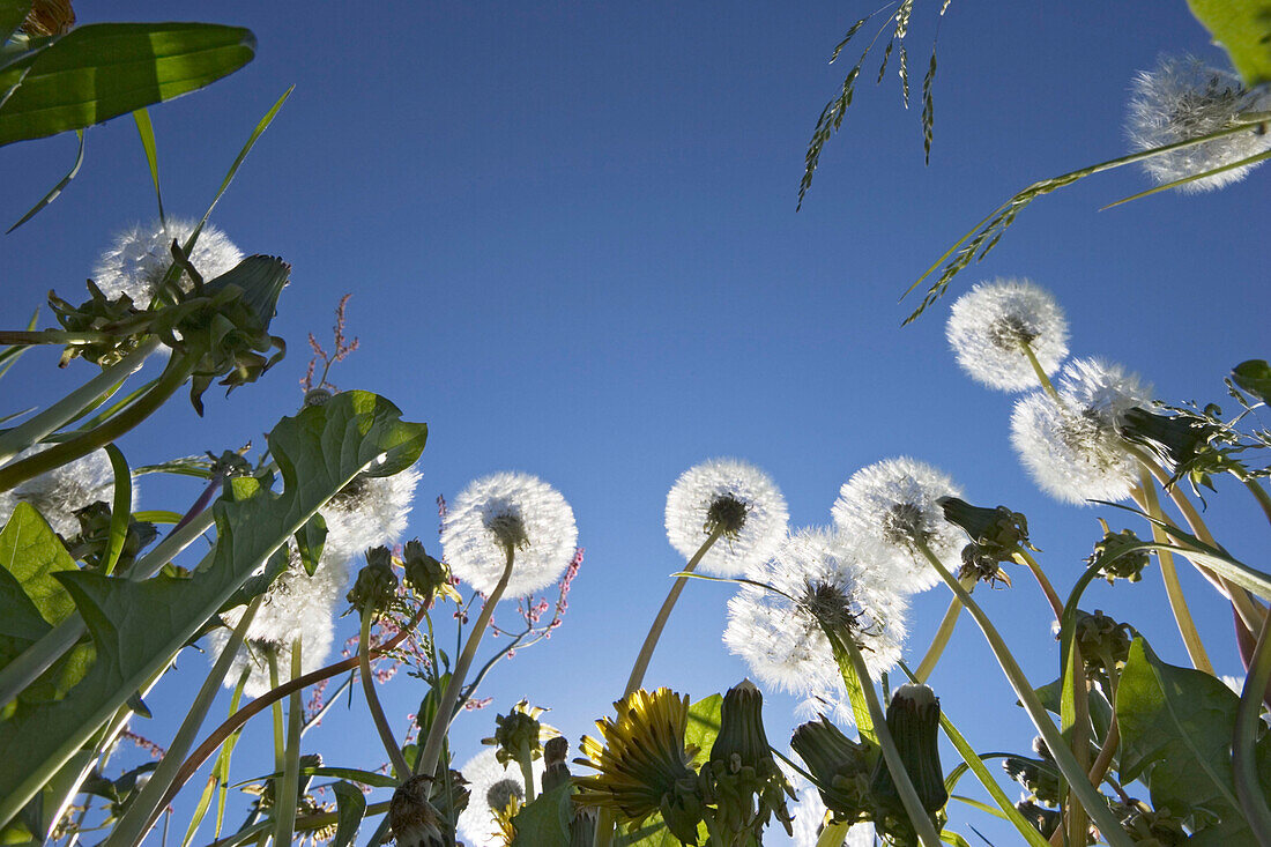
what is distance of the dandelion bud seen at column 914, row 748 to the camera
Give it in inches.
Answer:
9 inches.
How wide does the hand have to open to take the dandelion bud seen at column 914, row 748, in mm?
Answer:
14 millimetres.
